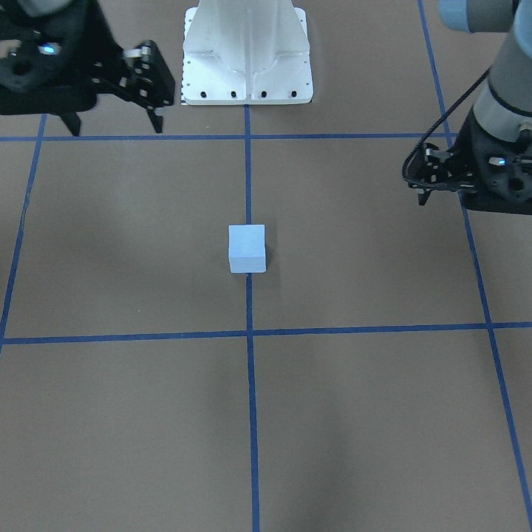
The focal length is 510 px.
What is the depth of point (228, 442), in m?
0.762
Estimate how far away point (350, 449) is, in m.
0.768
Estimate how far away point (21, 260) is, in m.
0.869
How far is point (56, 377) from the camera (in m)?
0.791
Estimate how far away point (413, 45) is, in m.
1.121
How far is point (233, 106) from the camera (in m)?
1.019
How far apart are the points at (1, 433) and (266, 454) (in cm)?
39.3
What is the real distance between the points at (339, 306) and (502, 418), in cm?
30.8
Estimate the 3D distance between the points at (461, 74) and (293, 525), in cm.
93.8
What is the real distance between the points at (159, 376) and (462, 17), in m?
0.641
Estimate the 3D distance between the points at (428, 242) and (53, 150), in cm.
72.1
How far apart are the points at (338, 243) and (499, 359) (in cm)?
33.1
